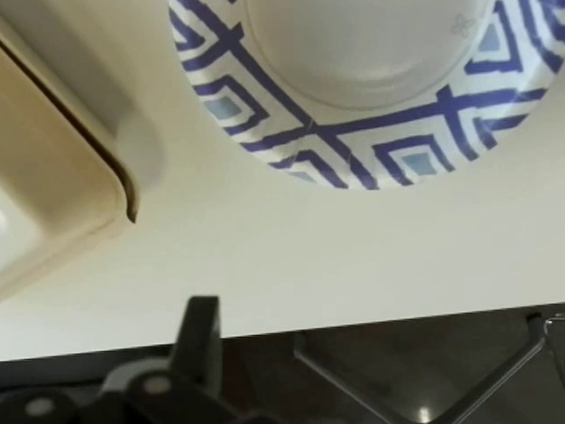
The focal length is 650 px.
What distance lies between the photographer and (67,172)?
277 millimetres

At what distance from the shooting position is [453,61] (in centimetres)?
28.6

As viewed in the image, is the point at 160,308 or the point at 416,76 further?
the point at 160,308

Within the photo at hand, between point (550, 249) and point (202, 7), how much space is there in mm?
210

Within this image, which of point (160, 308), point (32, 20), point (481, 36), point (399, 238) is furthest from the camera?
point (160, 308)

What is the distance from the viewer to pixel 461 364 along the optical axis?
133.0 centimetres

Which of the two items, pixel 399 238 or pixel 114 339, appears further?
pixel 114 339

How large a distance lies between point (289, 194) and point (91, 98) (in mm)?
108

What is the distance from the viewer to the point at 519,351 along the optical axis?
124.6 centimetres

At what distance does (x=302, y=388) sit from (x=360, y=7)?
1.26 m

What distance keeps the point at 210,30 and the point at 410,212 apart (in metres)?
0.14

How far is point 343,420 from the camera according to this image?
4.837 ft

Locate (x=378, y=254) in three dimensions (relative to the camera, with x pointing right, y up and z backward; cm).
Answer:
(5.2, -2.3, -35.0)

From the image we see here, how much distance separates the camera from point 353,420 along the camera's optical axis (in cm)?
146.7

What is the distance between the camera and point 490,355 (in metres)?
1.30

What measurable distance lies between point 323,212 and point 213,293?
9.0 centimetres

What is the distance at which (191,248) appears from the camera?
14.40 inches

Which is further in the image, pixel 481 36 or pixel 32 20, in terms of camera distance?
pixel 32 20

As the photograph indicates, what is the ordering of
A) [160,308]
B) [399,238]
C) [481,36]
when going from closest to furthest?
[481,36] → [399,238] → [160,308]

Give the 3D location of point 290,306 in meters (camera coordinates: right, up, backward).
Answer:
(0.004, -0.055, -0.379)

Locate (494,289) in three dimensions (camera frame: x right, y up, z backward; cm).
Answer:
(11.5, -4.2, -35.3)

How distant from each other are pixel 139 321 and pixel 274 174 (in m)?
0.14

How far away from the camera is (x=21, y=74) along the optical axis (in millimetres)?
265
